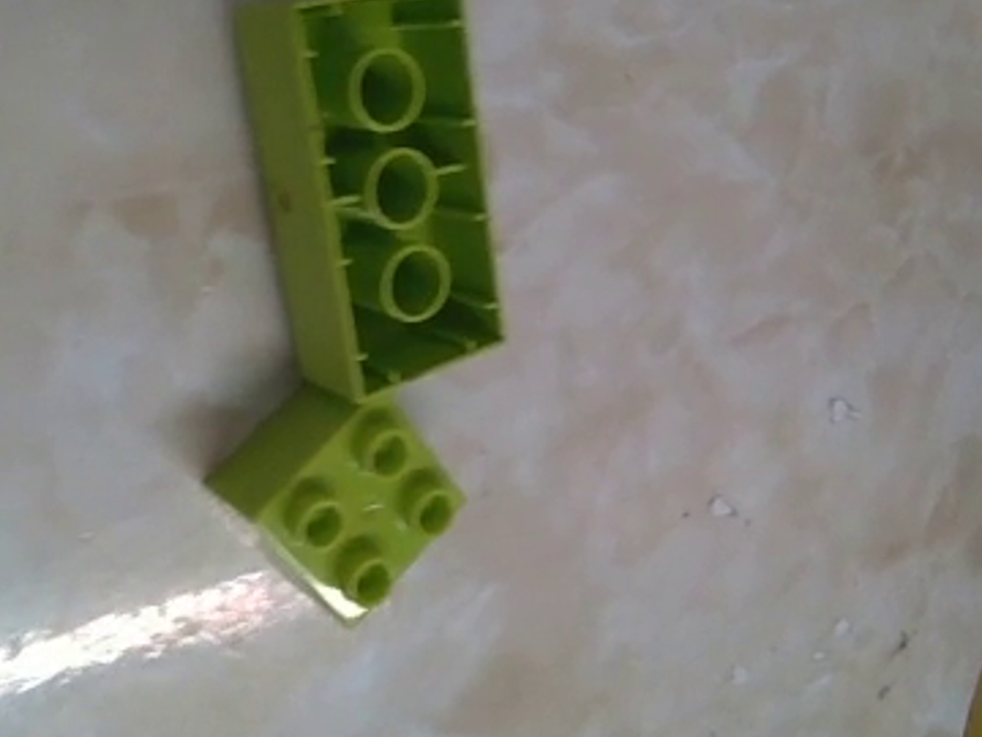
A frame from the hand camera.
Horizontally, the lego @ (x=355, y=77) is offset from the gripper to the left.
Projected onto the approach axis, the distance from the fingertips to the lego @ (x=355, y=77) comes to 9 cm.
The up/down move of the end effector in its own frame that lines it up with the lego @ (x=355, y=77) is 3 cm up.
